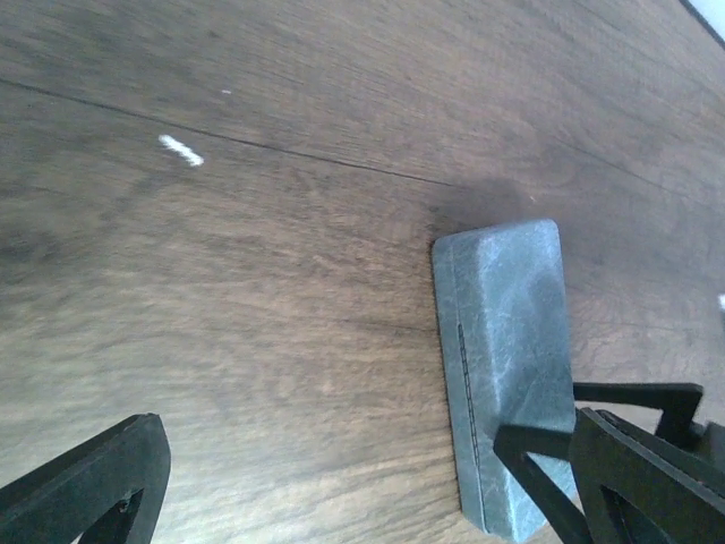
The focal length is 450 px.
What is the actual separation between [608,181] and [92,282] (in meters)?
0.337

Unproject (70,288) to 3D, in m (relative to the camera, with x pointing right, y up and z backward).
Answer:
(-0.094, -0.004, -0.139)

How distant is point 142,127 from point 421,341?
0.506 ft

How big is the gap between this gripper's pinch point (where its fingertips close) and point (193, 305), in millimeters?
95

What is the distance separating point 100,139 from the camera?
0.143m

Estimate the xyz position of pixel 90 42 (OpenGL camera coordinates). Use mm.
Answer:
(-89, 75, -140)

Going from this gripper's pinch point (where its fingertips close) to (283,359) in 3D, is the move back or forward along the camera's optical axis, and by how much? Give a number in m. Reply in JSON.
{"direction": "forward", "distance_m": 0.088}

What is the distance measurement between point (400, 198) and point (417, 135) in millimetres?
34

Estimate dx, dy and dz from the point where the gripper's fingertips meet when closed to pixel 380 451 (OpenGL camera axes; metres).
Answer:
(0.006, -0.050, -0.117)

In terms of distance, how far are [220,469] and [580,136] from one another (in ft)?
0.985

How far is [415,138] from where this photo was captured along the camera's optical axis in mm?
220

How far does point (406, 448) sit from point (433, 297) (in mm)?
77

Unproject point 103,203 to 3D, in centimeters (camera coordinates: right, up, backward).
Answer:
(-8.6, 2.4, -14.4)

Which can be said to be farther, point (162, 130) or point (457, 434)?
point (457, 434)

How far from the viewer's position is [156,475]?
0.090 metres

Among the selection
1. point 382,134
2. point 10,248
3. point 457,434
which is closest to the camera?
point 10,248

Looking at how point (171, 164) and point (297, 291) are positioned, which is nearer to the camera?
point (171, 164)

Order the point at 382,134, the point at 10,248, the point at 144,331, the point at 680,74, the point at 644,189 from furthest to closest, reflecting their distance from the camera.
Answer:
the point at 680,74 → the point at 644,189 → the point at 382,134 → the point at 144,331 → the point at 10,248

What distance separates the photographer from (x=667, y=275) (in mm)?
395

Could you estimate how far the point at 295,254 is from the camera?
0.604 feet

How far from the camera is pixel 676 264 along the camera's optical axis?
1.332ft

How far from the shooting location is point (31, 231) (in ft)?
0.436

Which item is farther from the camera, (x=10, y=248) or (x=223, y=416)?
(x=223, y=416)

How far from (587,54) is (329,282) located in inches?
10.26

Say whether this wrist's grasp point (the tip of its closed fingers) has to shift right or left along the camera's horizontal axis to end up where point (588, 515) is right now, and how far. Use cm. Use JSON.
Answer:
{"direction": "right", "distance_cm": 4.4}

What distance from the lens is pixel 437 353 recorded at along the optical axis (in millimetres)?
233

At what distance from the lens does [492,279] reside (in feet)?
0.669
